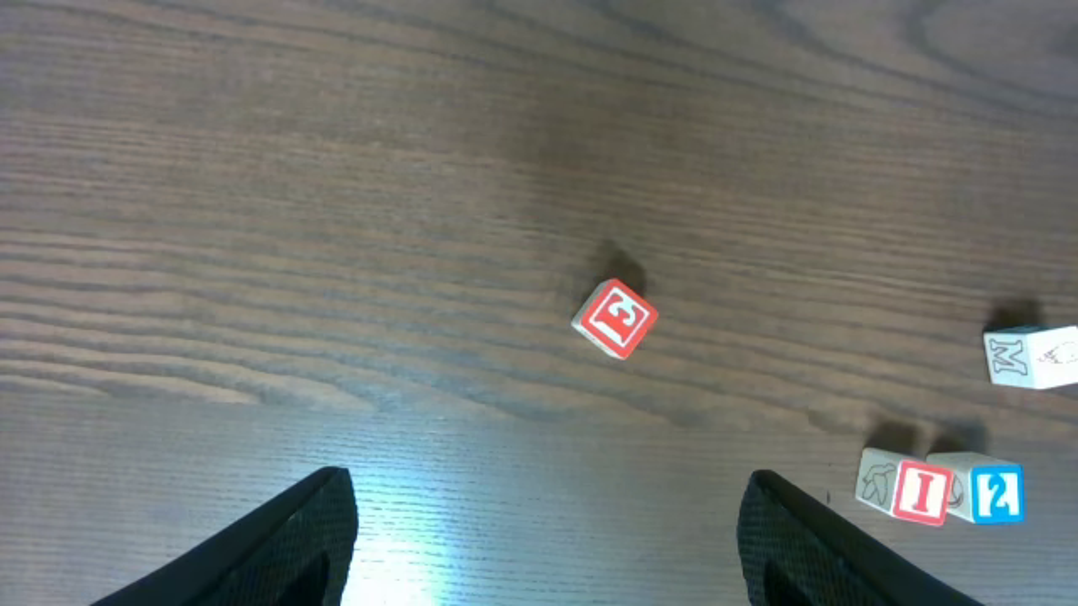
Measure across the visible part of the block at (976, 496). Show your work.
True size ~ 3.6 cm
Opposite edges: (976, 453), (976, 522)
Size in pixels = 522 - 453 = 69 px
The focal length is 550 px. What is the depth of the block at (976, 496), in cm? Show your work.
Distance = focal length * true size / size in pixels = 550 * 3.6 / 69 = 28.7 cm
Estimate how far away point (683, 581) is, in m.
0.300
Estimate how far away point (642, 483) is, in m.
0.300
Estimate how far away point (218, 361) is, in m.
0.284
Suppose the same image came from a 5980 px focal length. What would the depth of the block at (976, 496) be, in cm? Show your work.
Distance = focal length * true size / size in pixels = 5980 * 3.6 / 69 = 312.0 cm
